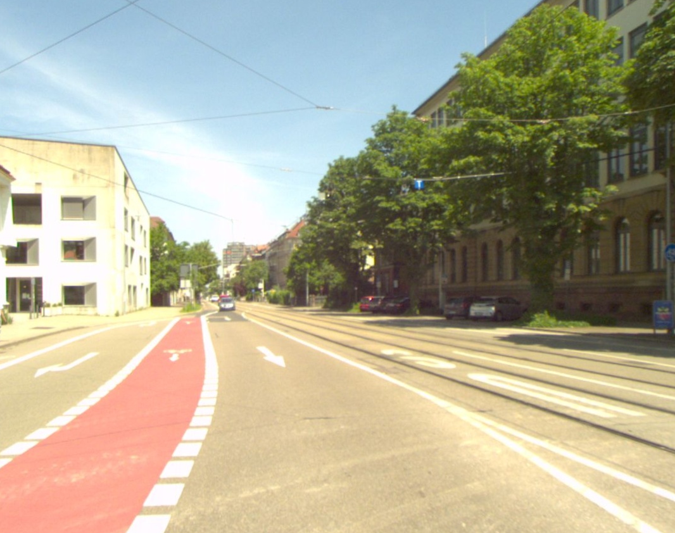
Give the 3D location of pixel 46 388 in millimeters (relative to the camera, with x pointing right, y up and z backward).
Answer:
(-5704, -2379, -10636)

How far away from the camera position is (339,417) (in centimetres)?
808

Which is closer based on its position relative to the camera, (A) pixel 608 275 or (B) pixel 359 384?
(B) pixel 359 384

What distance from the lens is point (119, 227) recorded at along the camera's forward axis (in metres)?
46.3

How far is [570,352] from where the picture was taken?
1699cm

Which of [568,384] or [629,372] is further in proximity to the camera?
[629,372]

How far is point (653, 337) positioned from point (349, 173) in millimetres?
39076

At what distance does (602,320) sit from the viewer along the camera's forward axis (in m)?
27.5

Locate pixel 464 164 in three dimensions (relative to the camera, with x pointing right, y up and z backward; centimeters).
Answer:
(521, 426, -2535)

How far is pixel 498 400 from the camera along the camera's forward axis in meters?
9.25

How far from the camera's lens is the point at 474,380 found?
11424 millimetres

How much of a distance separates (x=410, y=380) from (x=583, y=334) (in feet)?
48.4

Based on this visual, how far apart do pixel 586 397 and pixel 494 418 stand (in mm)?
2411

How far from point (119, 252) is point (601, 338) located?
1430 inches

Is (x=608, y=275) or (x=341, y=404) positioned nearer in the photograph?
(x=341, y=404)

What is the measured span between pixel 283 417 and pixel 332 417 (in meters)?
0.69

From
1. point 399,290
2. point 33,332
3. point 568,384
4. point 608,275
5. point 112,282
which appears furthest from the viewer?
point 399,290

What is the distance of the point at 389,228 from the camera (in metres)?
47.4

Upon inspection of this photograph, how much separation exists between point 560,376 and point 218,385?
269 inches

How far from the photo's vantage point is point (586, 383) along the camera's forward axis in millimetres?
10979

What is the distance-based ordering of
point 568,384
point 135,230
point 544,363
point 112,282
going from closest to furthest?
point 568,384
point 544,363
point 112,282
point 135,230

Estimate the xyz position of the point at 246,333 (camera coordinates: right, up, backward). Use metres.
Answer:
(-4.01, -2.91, -24.34)

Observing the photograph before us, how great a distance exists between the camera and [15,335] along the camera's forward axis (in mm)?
23461
